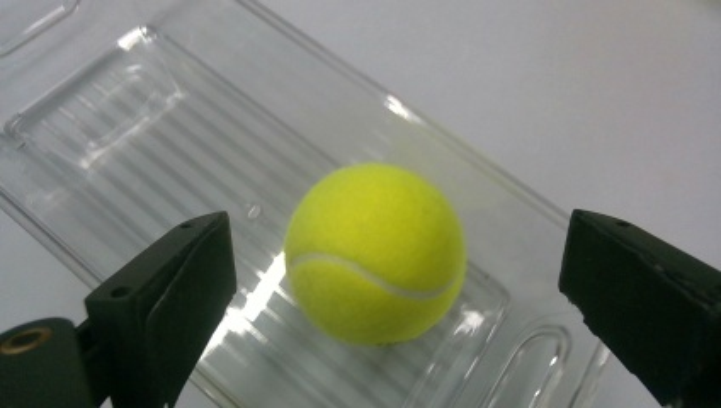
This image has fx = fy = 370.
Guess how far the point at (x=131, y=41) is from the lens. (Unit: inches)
about 8 in

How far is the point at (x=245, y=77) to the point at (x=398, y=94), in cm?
about 9 cm

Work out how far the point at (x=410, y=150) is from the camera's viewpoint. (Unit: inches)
about 8 in

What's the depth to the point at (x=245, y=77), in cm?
about 20 cm

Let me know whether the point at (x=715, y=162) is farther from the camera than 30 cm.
no

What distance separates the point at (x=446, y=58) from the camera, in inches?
about 9 in

